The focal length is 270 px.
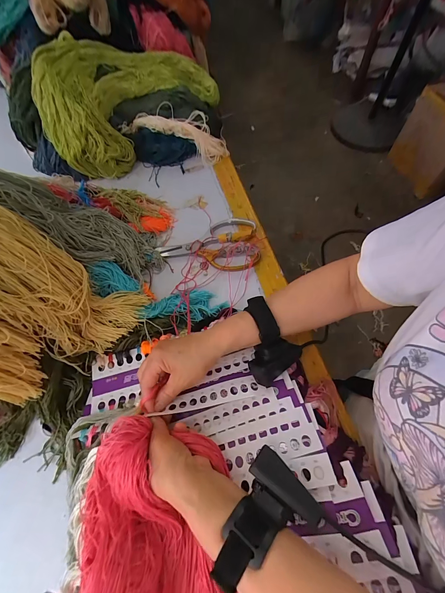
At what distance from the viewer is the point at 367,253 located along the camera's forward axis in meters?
0.316

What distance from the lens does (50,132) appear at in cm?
52.4

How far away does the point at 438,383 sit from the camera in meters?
0.188

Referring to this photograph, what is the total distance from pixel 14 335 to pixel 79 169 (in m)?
0.419

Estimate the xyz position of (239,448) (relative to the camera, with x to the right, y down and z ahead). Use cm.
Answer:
(2.0, 18.1, 31.8)

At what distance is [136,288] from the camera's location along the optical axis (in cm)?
42.2

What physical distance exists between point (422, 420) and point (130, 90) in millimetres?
765

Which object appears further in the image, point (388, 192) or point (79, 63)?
point (388, 192)

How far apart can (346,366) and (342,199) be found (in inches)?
37.50

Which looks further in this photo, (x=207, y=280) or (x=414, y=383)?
(x=207, y=280)

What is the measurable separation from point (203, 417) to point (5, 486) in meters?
0.280

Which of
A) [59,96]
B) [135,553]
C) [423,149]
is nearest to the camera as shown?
[135,553]

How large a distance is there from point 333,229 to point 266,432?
4.563ft

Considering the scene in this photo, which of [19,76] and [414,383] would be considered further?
[19,76]

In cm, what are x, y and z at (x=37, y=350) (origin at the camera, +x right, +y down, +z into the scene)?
(-22.1, 6.4, 31.8)

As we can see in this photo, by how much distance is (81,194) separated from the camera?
475 mm

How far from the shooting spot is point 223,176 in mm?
587

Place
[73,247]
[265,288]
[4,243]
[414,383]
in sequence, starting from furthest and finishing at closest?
[265,288] > [73,247] > [4,243] > [414,383]

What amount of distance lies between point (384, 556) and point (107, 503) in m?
0.265

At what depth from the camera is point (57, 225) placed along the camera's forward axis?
36.1 centimetres

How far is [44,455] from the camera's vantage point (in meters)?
0.364

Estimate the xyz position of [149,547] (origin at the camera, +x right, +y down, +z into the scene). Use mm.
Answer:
(-71, 243, 258)

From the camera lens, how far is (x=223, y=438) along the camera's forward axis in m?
0.328
